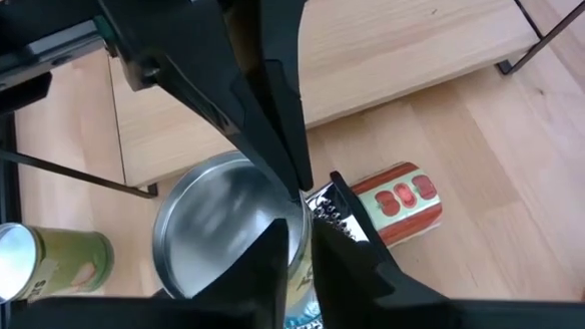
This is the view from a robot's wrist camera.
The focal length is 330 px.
Say whether the red-labelled can at 397,194 appears up or down from the silver-topped can at 34,262 in the image.
Up.
Will the fingertips go beyond the red-labelled can at 397,194 if the gripper is pushed forward 0.08 m? True or false?
False.
Which side of the red-labelled can at 397,194 is the silver-topped can at 34,262 on in the image, left or right?
Left.
If the camera-carrying gripper advances 0.06 m, do the fingertips travel past the point even with the silver-topped can at 34,262? True or false?
False.
